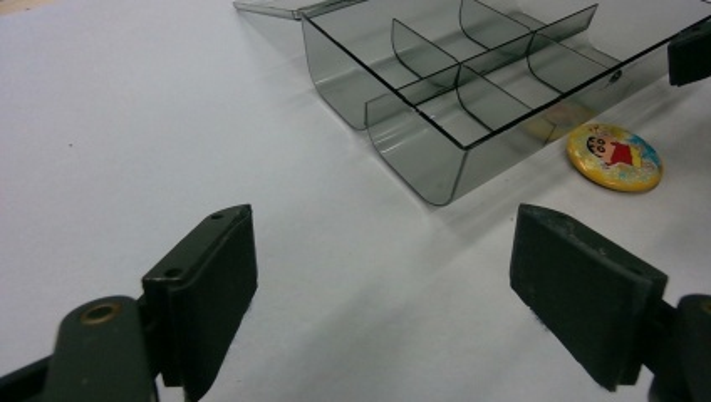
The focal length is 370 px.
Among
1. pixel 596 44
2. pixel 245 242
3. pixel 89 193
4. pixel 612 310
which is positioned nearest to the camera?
pixel 612 310

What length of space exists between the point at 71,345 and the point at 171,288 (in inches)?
0.56

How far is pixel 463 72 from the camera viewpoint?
0.201 m

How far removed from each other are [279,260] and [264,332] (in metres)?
0.030

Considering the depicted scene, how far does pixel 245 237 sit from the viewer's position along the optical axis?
82 mm

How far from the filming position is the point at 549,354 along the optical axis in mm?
127

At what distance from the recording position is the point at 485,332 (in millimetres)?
133

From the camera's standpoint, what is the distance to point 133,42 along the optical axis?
10.30 inches

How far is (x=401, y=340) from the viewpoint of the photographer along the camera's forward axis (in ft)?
0.431

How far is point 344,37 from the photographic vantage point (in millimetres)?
220

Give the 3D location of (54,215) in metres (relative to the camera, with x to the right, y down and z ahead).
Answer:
(-0.140, 0.006, 0.167)

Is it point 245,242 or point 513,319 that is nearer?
point 245,242

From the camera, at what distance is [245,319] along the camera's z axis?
0.449ft

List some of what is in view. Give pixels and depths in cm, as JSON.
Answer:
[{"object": "box", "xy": [468, 92], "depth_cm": 20.8}, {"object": "badge", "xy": [614, 156], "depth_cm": 17.6}]

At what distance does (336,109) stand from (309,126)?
0.019 meters

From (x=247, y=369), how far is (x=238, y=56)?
205 millimetres

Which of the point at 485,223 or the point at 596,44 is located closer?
the point at 485,223

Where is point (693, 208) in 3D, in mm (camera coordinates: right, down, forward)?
(155, 3, 166)
